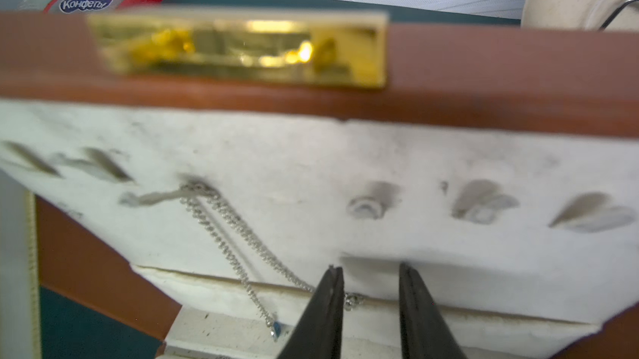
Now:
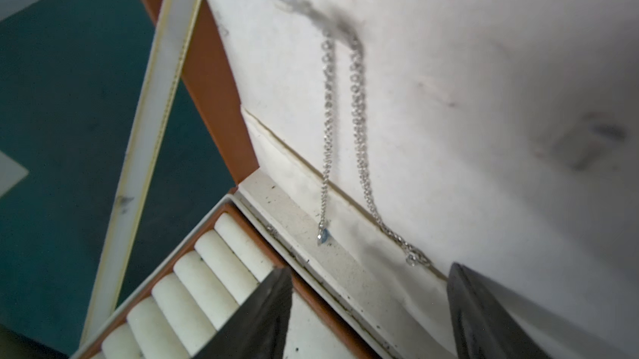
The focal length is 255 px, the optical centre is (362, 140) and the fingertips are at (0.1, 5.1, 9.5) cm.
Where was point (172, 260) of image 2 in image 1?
out of view
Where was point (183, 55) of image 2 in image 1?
[34, 262]
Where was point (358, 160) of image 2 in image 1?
[264, 258]
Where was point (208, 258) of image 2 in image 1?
out of view
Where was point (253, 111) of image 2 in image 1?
[147, 263]
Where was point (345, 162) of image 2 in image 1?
[256, 263]
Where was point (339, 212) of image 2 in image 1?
[277, 302]
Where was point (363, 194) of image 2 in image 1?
[286, 278]
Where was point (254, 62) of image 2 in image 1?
[125, 227]
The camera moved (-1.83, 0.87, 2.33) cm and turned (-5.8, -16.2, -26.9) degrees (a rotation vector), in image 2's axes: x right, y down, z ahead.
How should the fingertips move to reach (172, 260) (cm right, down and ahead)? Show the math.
In image 1: out of view, so can't triangulate
Depth by eye: about 14.8 cm
Right of the camera: about -11.1 cm
Down from the camera: about 6.5 cm
Offset = (right, down, depth) - fingertips = (-11.1, 6.5, 14.8) - (0.1, 5.1, 9.5) = (-11.2, 1.4, 5.3) cm
Between the fingers? no
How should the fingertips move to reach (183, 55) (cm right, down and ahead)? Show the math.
In image 1: (34, 262)
Lens distortion: small, but non-square pixels can throw off triangulation
Depth by eye: about 10.3 cm
Right of the camera: about -7.2 cm
Down from the camera: about -3.2 cm
Offset = (right, down, depth) - fingertips = (-7.2, -3.2, 10.3) - (0.1, 5.1, 9.5) = (-7.3, -8.3, 0.8) cm
Between the fingers? no
